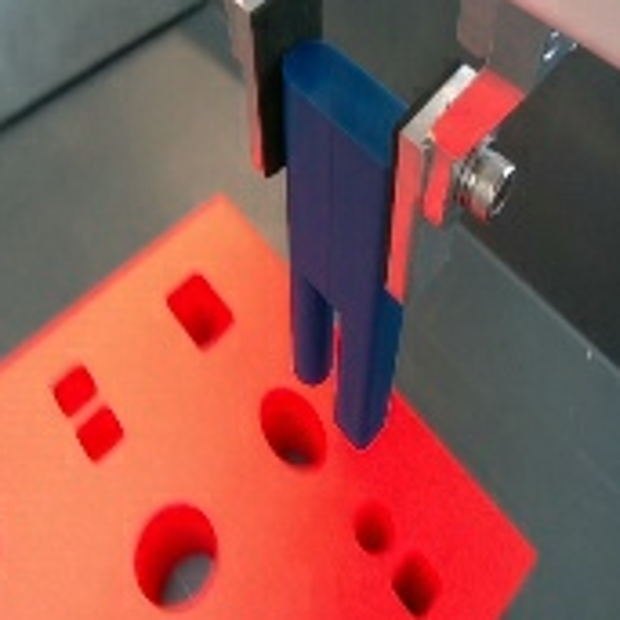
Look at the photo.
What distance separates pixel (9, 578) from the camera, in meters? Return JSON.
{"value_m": 0.240}

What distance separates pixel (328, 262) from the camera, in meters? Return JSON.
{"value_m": 0.156}

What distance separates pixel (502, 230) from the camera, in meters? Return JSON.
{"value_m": 0.376}

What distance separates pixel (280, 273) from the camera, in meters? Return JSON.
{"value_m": 0.319}

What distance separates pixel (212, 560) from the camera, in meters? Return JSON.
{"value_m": 0.284}

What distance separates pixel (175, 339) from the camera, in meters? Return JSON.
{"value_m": 0.298}

